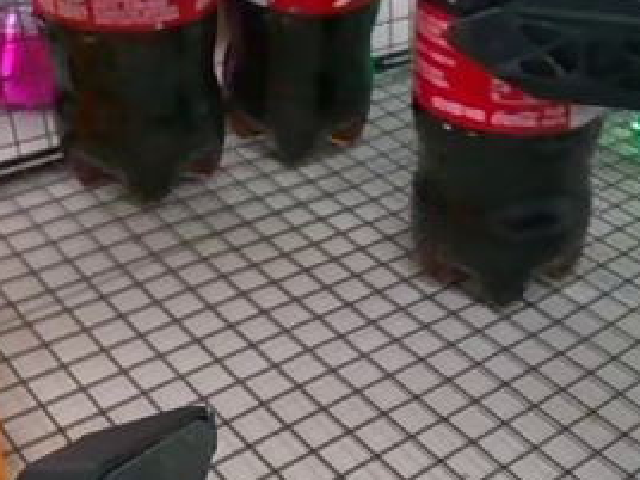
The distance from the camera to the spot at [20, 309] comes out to 12.3 inches.
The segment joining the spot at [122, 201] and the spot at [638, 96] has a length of 7.8 inches.
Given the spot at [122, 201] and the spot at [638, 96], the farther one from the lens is the spot at [122, 201].
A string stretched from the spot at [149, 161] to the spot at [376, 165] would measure 3.6 inches.
